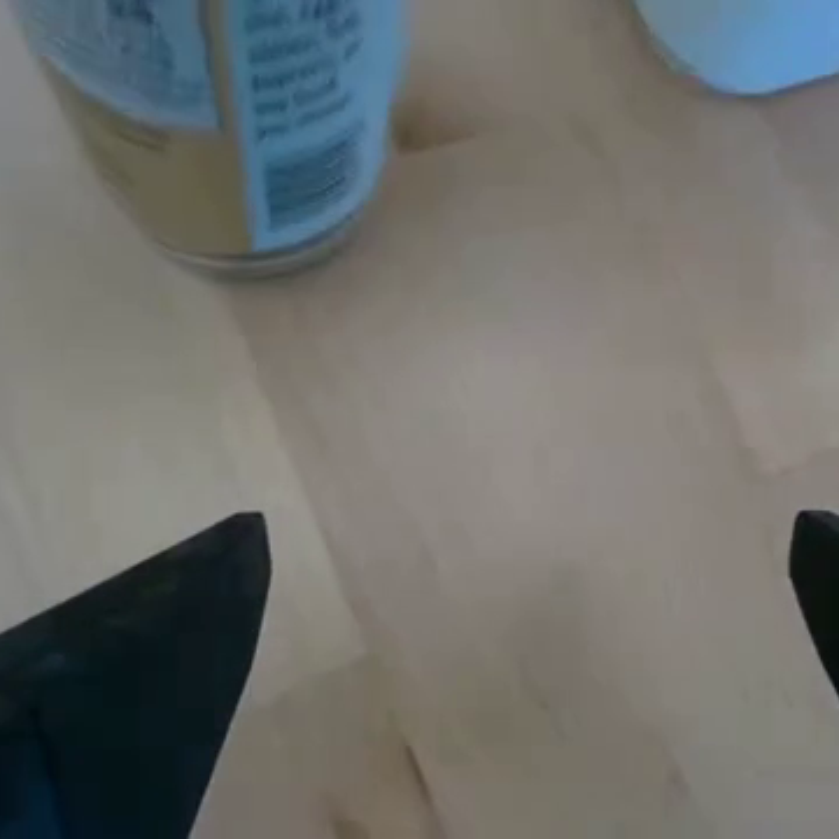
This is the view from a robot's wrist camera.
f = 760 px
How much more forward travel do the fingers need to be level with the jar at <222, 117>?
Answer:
1.8 cm
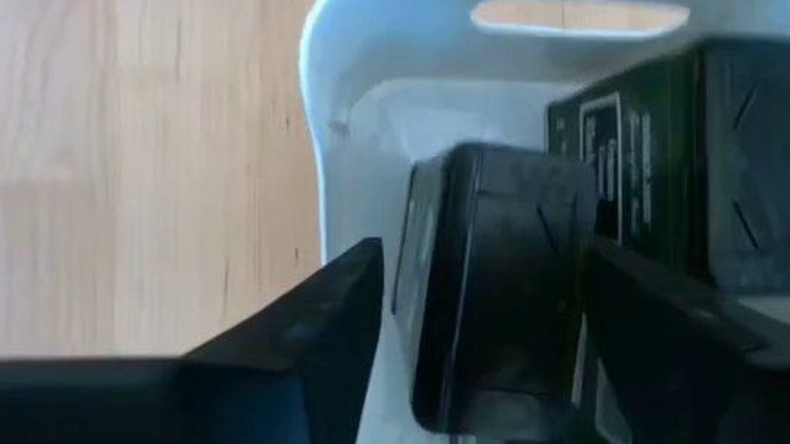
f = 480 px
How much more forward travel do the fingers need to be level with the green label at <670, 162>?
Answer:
1.1 cm
